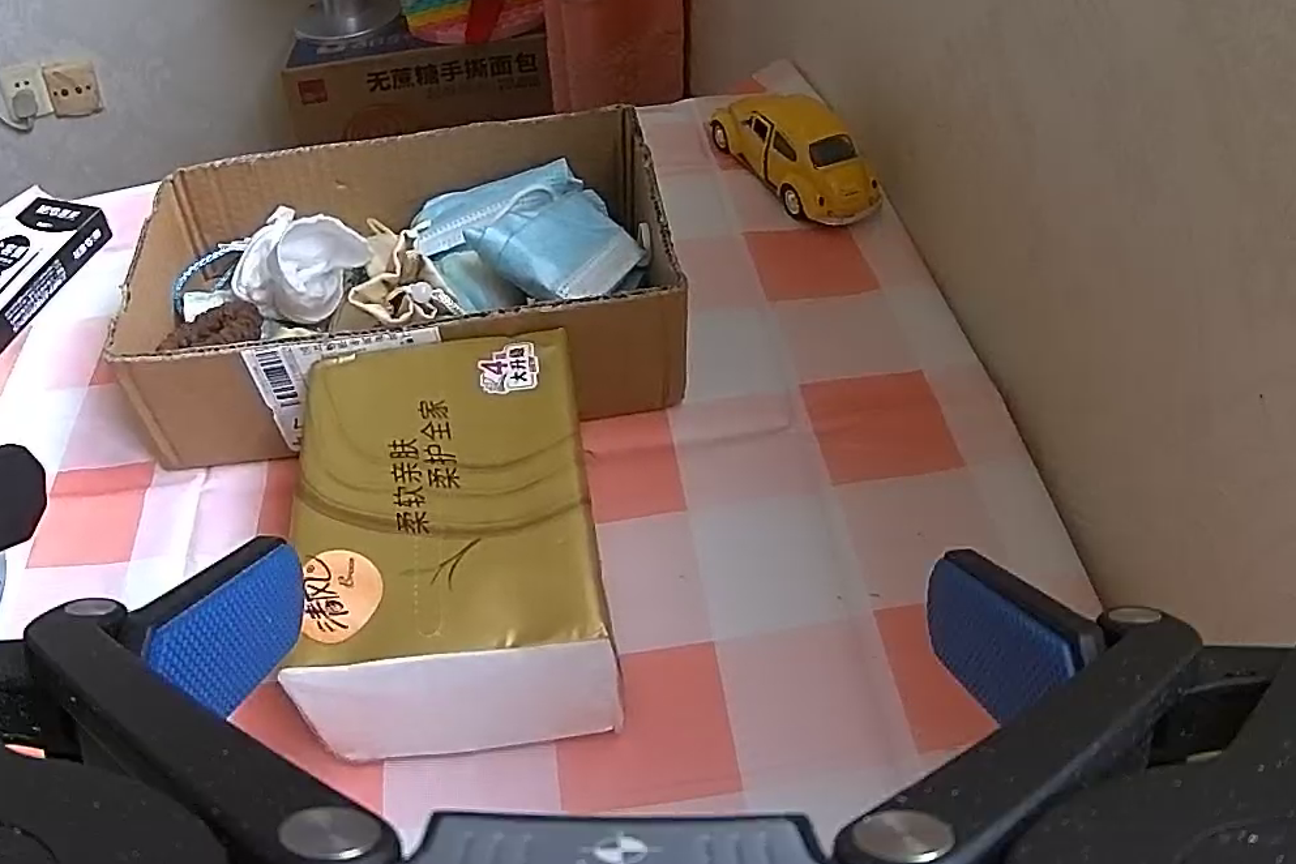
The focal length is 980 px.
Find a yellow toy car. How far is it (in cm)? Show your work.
Location: (803, 158)
Edges: (769, 189), (837, 115)
Size in the image = √((837 - 769)² + (189 - 115)²) = 100 px
Physical size ≈ 5.3 cm
Distance from the camera = focal length · physical size / size in the image = 980 · 5.3 / 100 = 51.9 cm
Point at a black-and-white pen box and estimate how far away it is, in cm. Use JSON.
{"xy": [0, 282], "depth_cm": 46.7}
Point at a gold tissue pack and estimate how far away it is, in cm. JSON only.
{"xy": [444, 517], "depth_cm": 28.3}
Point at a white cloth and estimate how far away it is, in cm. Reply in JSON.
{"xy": [300, 256], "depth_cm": 36.1}
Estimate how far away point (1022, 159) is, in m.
0.35
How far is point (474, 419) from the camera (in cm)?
31.3
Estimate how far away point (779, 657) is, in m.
0.30
